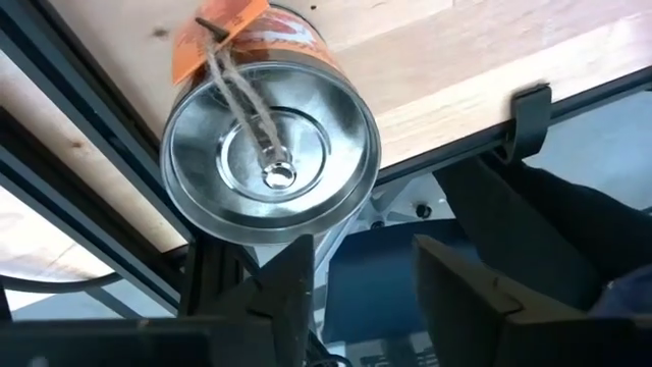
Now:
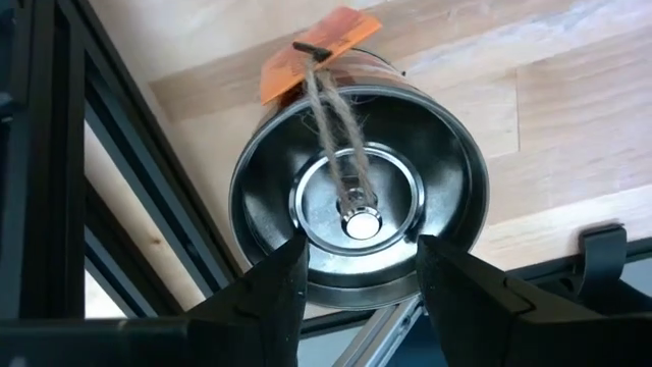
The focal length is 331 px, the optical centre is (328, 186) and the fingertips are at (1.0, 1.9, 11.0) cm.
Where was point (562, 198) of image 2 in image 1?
[497, 58]
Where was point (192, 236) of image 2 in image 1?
[116, 130]
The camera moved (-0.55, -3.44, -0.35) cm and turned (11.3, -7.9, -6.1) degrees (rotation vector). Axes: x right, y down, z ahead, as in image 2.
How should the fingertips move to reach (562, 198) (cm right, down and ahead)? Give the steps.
Same point in image 1: (497, 58)
Lens distortion: small
Without the rotation = (497, 58) rotated by (-11.3, 7.9, 6.1) degrees = (558, 142)
Disparity in y = 142 - 198 = -56 px
Pixels from centre = 142 - 186 = -44 px
Depth = (focal length × move down - pixels from centre × move ahead) / disparity = (331 × (-3.44) - (-44) × (-0.35)) / (-56) = (-1138.64 - 15.4) / (-56) = -1154.04 / (-56) = 20.6 cm
Right of the camera ≈ 14.7 cm
Down from the camera ≈ 0.7 cm
Offset = (right, down, depth) - fingertips = (14.7, 0.7, 20.6) - (1.0, 1.9, 11.0) = (13.7, -1.2, 9.6) cm
Is that point where the fingertips would close? no
